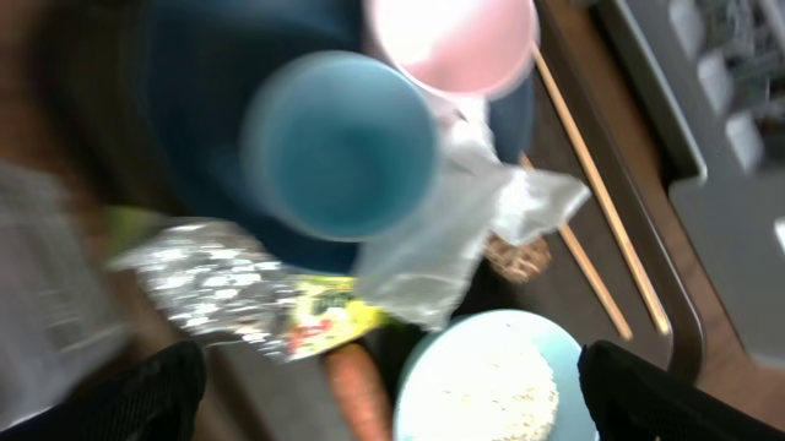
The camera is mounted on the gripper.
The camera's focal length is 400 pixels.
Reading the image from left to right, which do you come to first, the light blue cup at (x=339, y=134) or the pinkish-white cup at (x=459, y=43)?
The light blue cup.
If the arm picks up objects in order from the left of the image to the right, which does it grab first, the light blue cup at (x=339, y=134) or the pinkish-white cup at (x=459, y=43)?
The light blue cup.
